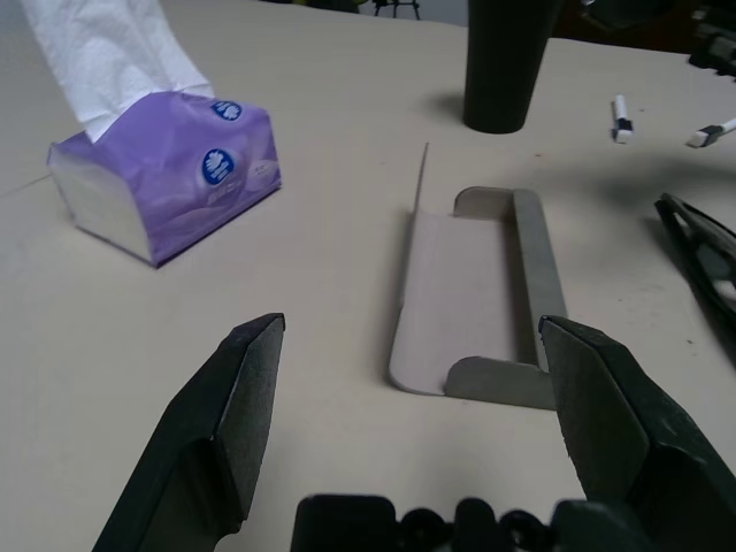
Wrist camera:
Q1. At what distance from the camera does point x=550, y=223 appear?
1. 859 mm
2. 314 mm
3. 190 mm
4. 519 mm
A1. 2

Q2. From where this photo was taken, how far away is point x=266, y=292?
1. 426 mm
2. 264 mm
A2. 2

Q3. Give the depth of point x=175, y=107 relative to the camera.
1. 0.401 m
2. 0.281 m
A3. 2

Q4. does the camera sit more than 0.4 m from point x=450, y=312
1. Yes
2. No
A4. 2

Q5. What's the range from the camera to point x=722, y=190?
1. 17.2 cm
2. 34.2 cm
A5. 2

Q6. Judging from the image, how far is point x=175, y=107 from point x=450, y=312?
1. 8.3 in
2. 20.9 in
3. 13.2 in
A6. 1

